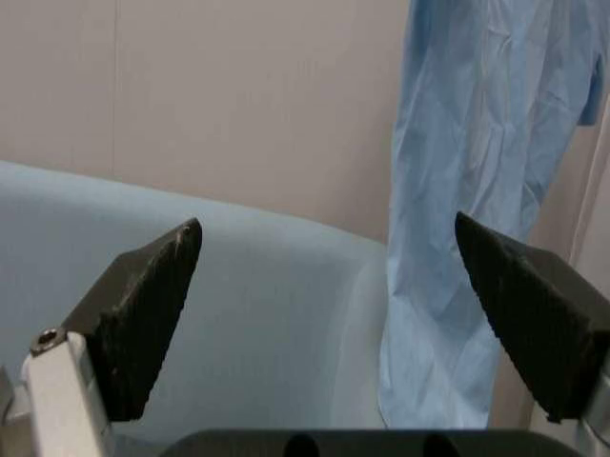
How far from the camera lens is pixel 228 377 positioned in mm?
681

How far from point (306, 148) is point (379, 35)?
23.7cm

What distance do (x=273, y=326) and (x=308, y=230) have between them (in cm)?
17.1

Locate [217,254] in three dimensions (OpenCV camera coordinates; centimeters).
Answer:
(-17.9, 3.8, 66.1)

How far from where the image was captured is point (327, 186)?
2.303ft

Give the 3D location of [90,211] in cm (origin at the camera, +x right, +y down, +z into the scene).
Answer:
(-45.5, -3.1, 66.1)

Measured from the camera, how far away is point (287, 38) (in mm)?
664

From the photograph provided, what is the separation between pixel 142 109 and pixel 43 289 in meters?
0.365

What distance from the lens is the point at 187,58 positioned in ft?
2.203

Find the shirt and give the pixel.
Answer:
(477, 189)

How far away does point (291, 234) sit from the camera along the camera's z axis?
670 mm

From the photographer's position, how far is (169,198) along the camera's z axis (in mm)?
666

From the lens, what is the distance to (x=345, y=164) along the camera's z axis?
2.285 ft

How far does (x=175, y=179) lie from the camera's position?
0.711 metres

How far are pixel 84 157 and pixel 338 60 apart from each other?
0.602 meters
